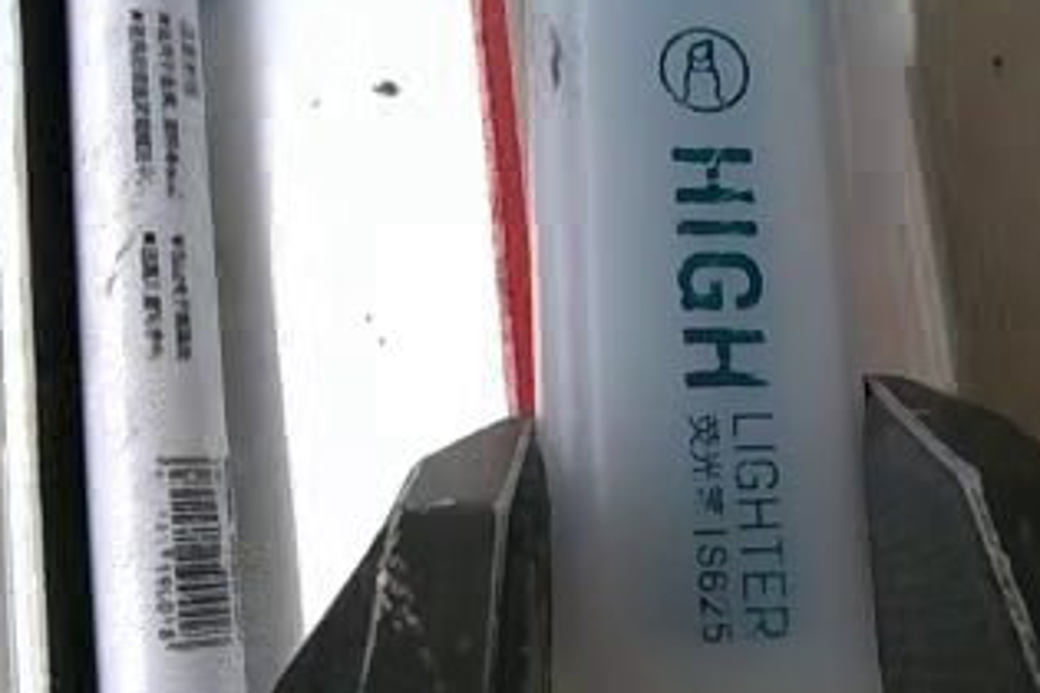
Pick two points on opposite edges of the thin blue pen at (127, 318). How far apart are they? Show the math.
Real size ~ 1.4 cm
Edges: (79, 321), (214, 313)
Size in pixels = sqrt((214 - 79)**2 + (321 - 313)**2) = 135 px
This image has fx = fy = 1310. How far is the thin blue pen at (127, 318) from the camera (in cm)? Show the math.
Depth = focal length * real size / size in pixels = 1310 * 1.4 / 135 = 13.6 cm
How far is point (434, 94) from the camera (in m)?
0.157
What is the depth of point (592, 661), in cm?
9.6
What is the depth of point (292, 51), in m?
0.153
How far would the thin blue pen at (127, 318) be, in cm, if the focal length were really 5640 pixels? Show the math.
Depth = focal length * real size / size in pixels = 5640 * 1.4 / 135 = 58.5 cm
